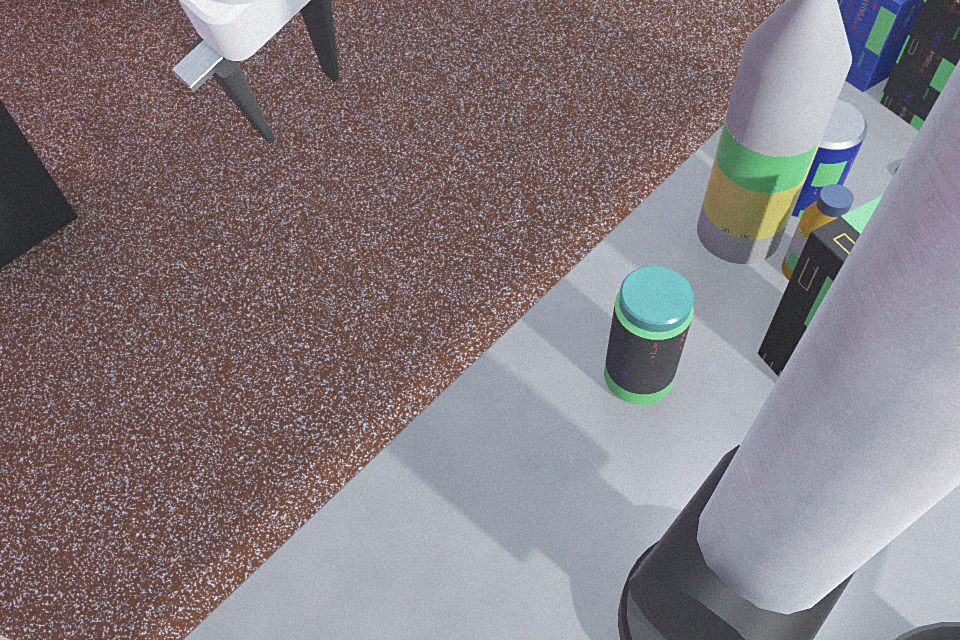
[request] How much is the distance from the jar at (648,334) to the point at (627,347)?
[reply] 0.03 m.
[request] distance camera the point at (32,165)
a) 2.03 m b) 1.37 m c) 0.92 m
[reply] a) 2.03 m
[request] What is the direct line distance between the point at (122,134) and the point at (629,140)?
a) 0.91 m b) 1.44 m c) 0.58 m d) 0.37 m
[reply] b) 1.44 m
[request] I want to know how far the point at (789,324) is from the camera.
a) 0.16 m b) 0.74 m c) 1.57 m d) 0.35 m
[reply] b) 0.74 m
[request] I want to know how far the point at (433,397) is from the point at (866,209).
a) 1.30 m b) 0.73 m
[reply] a) 1.30 m
